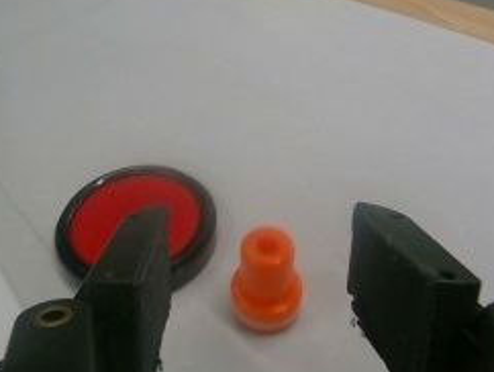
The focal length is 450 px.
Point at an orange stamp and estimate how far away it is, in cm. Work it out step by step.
Location: (266, 281)
Edge pixels: (231, 280), (301, 280)
Size in pixels = 301 - 231 = 70 px
Actual size ≈ 2.5 cm
Depth = focal length * actual size / size in pixels = 450 * 2.5 / 70 = 16.1 cm
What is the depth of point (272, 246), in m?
0.15
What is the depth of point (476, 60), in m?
0.28
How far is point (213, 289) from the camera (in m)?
0.18
